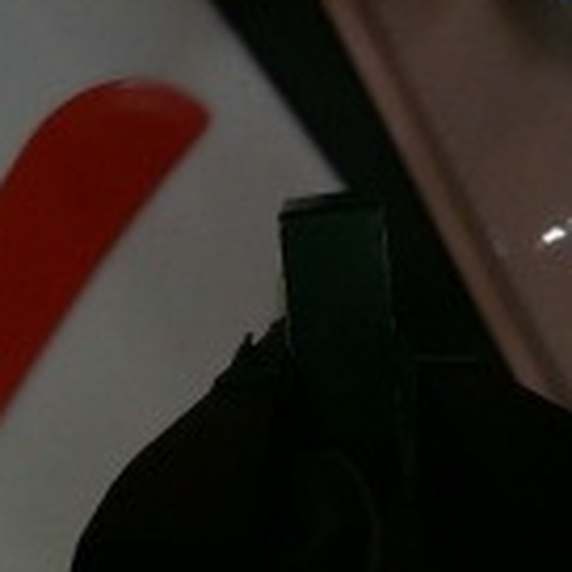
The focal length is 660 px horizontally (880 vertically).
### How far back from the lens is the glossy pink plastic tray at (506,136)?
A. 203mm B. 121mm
A

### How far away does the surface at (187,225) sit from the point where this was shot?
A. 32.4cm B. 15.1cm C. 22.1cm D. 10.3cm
C

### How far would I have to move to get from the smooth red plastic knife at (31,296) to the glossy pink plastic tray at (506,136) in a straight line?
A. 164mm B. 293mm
A

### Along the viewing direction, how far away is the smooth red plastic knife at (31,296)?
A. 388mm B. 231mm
B

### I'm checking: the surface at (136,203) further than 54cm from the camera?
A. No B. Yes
A

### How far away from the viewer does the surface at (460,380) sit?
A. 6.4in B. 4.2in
B

